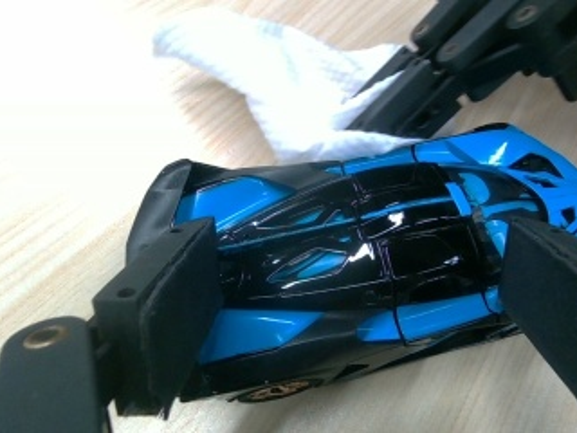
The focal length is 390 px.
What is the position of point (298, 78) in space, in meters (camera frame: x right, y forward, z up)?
(0.004, 0.159, 0.056)

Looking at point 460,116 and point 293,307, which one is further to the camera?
point 460,116

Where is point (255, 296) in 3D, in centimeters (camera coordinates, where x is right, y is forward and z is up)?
(-0.8, 9.7, -2.0)

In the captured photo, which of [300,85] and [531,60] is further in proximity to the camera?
[300,85]

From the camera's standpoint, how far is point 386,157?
0.124 meters

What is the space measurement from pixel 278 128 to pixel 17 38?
168 mm

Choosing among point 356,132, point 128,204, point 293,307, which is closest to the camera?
point 293,307

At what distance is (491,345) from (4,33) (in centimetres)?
27.5

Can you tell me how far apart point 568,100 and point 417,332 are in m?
0.097

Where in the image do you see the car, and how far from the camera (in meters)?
(374,271), 0.098 meters

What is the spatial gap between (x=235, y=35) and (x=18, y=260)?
116 millimetres

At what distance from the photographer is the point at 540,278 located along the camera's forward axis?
0.234ft

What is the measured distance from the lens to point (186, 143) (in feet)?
0.552

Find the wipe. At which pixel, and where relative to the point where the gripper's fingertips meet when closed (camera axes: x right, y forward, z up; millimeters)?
(293, 82), offset (-18, 47, 61)

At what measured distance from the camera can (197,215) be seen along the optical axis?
0.103 metres

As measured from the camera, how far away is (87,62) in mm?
203

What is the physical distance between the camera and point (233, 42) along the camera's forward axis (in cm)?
16.1

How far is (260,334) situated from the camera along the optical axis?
3.78 inches

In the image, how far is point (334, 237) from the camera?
10.3 cm
